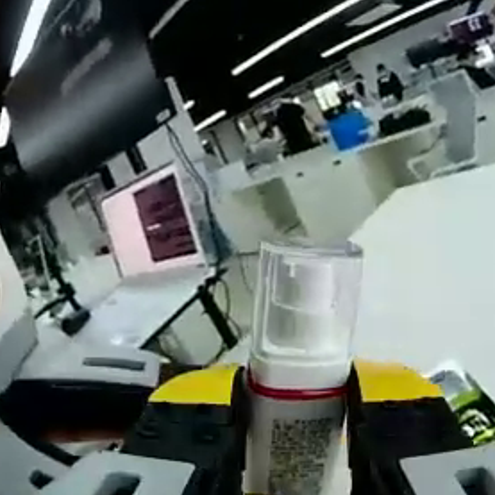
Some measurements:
Q: Toward the cap seen at (308, 283): must the green packet shift left or right in the frame?
A: left
Q: What depth direction, closer to the camera or farther from it, takes the green packet to the cap seen at (308, 283)?
A: closer
Q: width of the cap seen at (308, 283) less than 5.5 cm? Write 1 for yes and 0 for no.
A: 1
Q: Toward the cap seen at (308, 283) in the image: is the green packet moved up or down?
A: up
